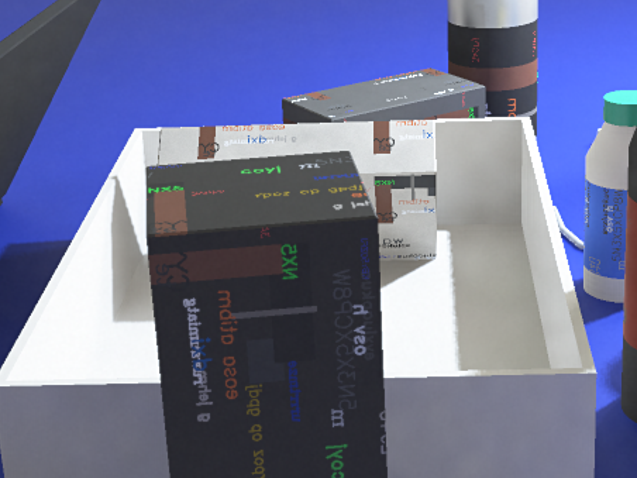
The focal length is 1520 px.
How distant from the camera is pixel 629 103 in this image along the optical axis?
33.88 inches

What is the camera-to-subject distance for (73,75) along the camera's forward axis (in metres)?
1.451

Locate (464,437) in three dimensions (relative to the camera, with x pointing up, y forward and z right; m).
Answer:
(-0.086, 0.655, 0.063)

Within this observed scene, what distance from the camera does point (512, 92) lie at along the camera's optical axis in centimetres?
111.9

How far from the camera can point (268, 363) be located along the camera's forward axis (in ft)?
1.618

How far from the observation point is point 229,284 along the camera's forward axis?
0.482m

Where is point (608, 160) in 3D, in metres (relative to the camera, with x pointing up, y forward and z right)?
(0.045, 0.869, 0.166)

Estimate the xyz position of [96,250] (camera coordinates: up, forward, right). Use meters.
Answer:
(-0.006, 0.856, -0.124)

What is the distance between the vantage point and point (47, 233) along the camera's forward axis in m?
1.051

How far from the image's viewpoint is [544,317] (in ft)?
2.763

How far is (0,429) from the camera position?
0.666 m

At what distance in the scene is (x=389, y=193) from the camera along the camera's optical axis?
0.904 m
